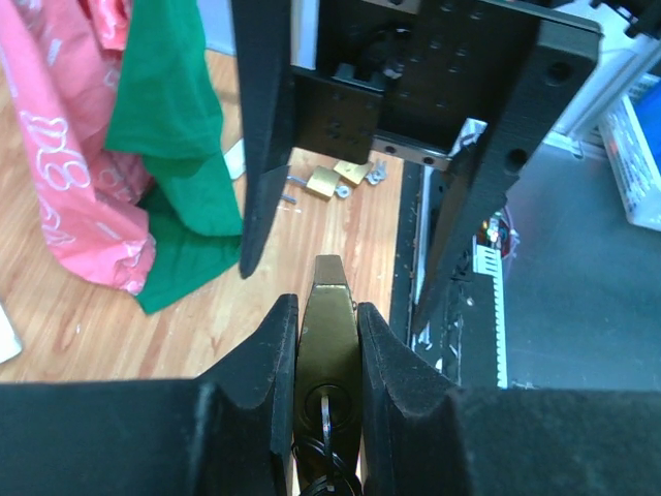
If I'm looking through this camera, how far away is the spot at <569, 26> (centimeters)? Estimated at 14.2 centimeters.
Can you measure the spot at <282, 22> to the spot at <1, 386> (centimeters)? ~14.9 centimeters
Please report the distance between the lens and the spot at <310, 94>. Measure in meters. Depth: 0.190 meters.
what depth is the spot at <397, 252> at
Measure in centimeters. 63.8 centimeters.
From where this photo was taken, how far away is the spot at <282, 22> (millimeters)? Maybe 154 millimeters.
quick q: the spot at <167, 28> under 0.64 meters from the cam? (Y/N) Y
